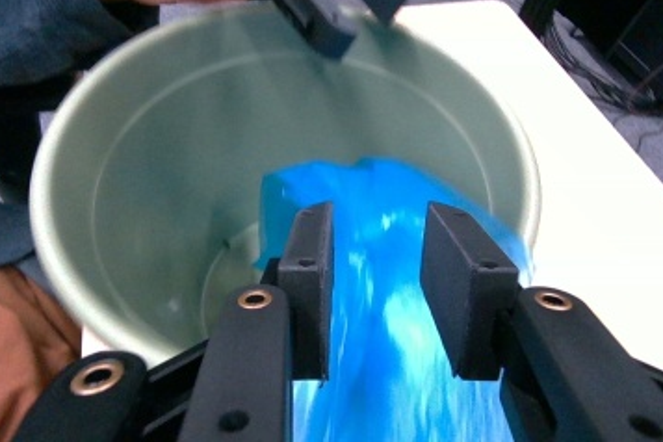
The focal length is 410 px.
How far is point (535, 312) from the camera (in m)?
0.064
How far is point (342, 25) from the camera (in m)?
0.171
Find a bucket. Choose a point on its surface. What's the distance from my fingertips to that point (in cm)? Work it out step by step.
Where the fingertips would meet: at (371, 242), depth ~ 11.2 cm
Bucket: at (212, 104), depth ~ 25.9 cm
Forward = object depth - fingertip depth = 25.9 - 11.2 = 14.7 cm
Right of the fingertips ~ -9.0 cm
Down from the fingertips ~ -8.0 cm
Distance = sqrt(forward**2 + right**2 + down**2) = sqrt(14.7**2 + (-9.0)**2 + (-8.0)**2) = 19.0 cm
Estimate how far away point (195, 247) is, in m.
0.319
